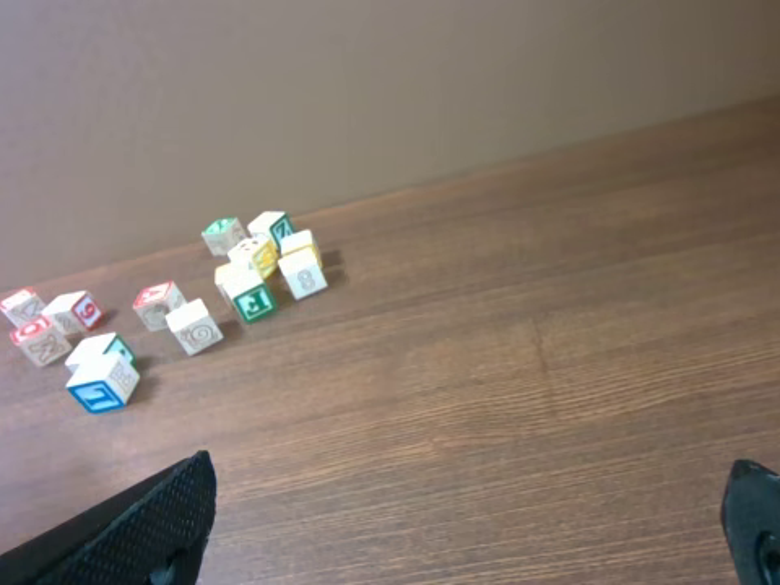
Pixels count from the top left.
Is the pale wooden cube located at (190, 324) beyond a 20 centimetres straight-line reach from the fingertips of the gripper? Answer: Yes
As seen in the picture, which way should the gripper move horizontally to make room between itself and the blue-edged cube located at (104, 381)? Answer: Right
